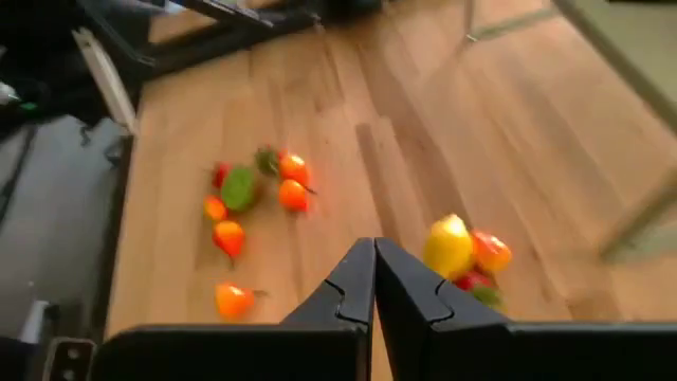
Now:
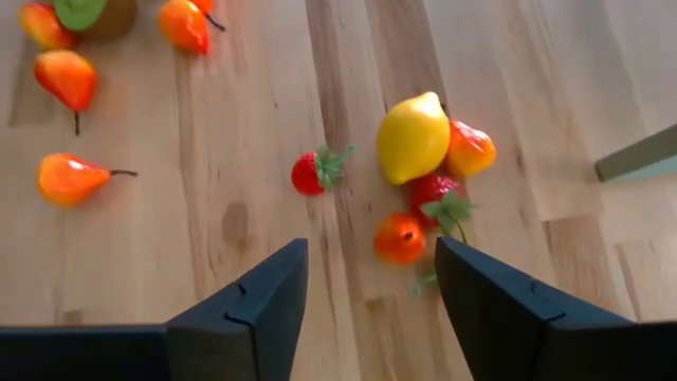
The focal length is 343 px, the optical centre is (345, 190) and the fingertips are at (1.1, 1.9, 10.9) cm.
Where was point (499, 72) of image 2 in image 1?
[505, 192]
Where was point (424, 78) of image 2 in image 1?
[449, 205]
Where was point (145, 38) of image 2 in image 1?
[268, 205]
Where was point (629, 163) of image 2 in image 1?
[624, 241]
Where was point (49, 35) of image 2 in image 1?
[221, 215]
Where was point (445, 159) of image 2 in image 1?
[475, 260]
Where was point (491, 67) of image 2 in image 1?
[498, 189]
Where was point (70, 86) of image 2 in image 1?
[230, 242]
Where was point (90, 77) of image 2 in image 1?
[241, 235]
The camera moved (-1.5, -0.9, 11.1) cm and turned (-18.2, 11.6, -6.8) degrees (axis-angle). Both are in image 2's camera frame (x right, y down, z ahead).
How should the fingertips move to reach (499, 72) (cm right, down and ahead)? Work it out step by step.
Match in image 1: (505, 192)
Lens distortion: small
Without the rotation = (505, 192) rotated by (18.2, -11.6, 6.8) degrees = (436, 98)
Shift in x = 436 - 499 = -63 px
Pixels from centre = 436 - 345 = 91 px
Depth = (focal length * move right - pixels from centre * move ahead) / shift = (343 * (-1.5) - 91 * 11.1) / (-63) = (-514.5 - 1010.1) / (-63) = -1524.6 / (-63) = 24.2 cm
Right of the camera ~ 11.0 cm
Down from the camera ~ -8.3 cm
Offset = (right, down, depth) - fingertips = (11.0, -8.3, 24.2) - (1.1, 1.9, 10.9) = (9.9, -10.2, 13.3) cm
Between the fingers? no
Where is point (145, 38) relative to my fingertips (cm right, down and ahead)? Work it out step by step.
Match in image 1: (268, 205)
Lens distortion: too large to triangulate
Depth by eye ~ 24.4 cm
Right of the camera ~ -14.4 cm
Down from the camera ~ -10.9 cm
Offset = (right, down, depth) - fingertips = (-14.4, -10.9, 24.4) - (1.1, 1.9, 10.9) = (-15.5, -12.8, 13.5) cm
Between the fingers? no
